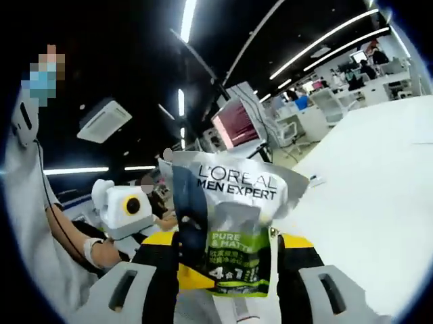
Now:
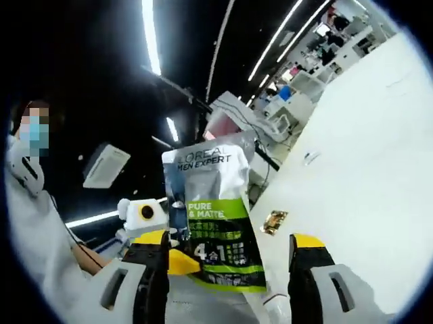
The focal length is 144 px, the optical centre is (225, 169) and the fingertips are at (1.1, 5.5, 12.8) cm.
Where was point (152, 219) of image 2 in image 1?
[137, 214]
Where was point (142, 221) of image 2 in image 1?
[126, 215]
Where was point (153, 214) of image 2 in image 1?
[140, 207]
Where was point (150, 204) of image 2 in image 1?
[137, 195]
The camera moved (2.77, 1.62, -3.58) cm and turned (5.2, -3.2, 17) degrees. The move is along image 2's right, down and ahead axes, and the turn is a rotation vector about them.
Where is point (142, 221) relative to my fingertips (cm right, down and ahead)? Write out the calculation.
Match in image 1: (126, 215)
Lens distortion: too large to triangulate
Depth by eye ≈ 18.7 cm
Right of the camera ≈ -13.1 cm
Down from the camera ≈ 8.1 cm
Offset = (right, down, depth) − fingertips = (-13.1, 8.1, 18.7) − (1.1, 5.5, 12.8) = (-14.2, 2.6, 5.9) cm
Would closing now pinch that exact spot? no
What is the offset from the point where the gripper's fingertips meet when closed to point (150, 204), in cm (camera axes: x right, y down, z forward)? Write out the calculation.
Match in image 1: (137, 195)
Lens distortion: too large to triangulate
Depth by eye ≈ 20.7 cm
Right of the camera ≈ -12.3 cm
Down from the camera ≈ 5.7 cm
Offset = (right, down, depth) − fingertips = (-12.3, 5.7, 20.7) − (1.1, 5.5, 12.8) = (-13.4, 0.2, 7.9) cm
Would closing now pinch that exact spot? no
